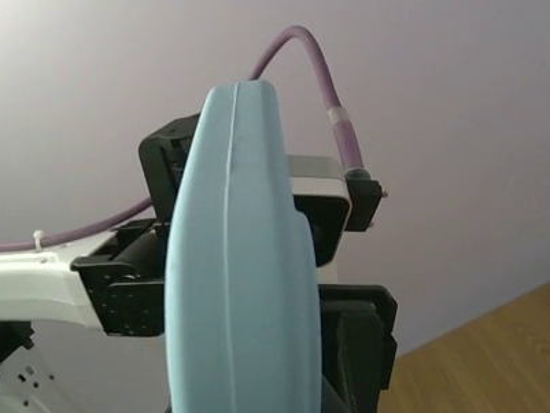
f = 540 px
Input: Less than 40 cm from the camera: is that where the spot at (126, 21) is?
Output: No.
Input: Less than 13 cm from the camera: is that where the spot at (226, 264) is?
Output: Yes.
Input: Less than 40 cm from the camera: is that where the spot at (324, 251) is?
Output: Yes.
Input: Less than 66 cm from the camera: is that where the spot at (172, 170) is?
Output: Yes.
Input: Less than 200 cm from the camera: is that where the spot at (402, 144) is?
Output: Yes.
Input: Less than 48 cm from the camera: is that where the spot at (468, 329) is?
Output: No.
